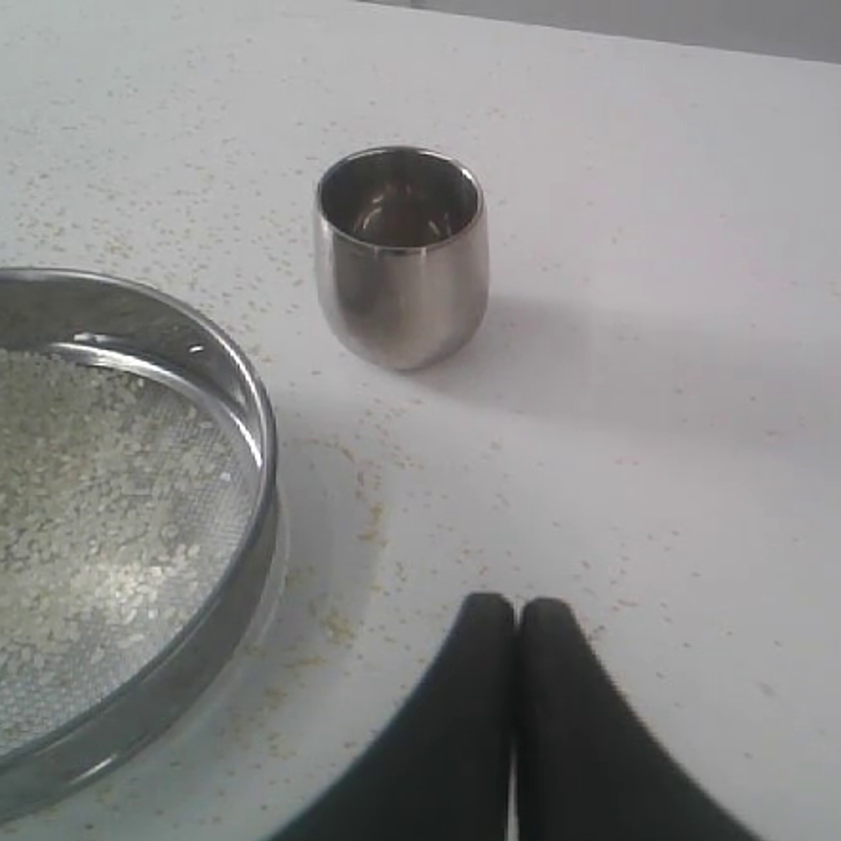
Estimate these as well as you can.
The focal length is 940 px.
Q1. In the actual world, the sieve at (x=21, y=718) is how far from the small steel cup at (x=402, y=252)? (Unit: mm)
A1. About 205 mm apart.

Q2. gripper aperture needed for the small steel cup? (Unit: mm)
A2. Probably around 68 mm.

